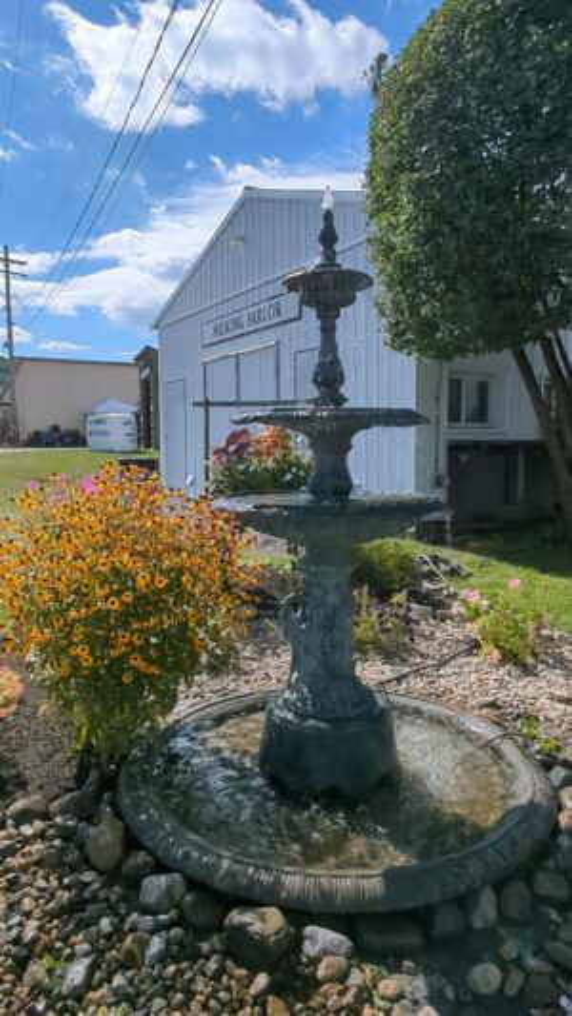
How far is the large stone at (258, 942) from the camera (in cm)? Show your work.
Opposite edges: (223, 936), (292, 936)
Physical span ≈ 20.6 cm
Span in the image = 292 - 223 = 69 px
Focal length ≈ 690 px
Distance from the camera = focal length * physical span / span in the image = 690 * 20.6 / 69 = 206.0 cm
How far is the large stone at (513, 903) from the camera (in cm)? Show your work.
Opposite edges: (515, 879), (515, 922)
Physical span ≈ 14.3 cm
Span in the image = 922 - 879 = 43 px
Distance from the camera = focal length * physical span / span in the image = 690 * 14.3 / 43 = 229.5 cm
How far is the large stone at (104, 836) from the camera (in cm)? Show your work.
Opposite edges: (104, 806), (104, 873)
Physical span ≈ 23.9 cm
Span in the image = 873 - 806 = 67 px
Distance from the camera = focal length * physical span / span in the image = 690 * 23.9 / 67 = 246.1 cm
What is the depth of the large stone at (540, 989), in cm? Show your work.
Opposite edges: (523, 990), (561, 990)
Physical span ≈ 10.9 cm
Span in the image = 561 - 523 = 38 px
Distance from the camera = focal length * physical span / span in the image = 690 * 10.9 / 38 = 197.9 cm
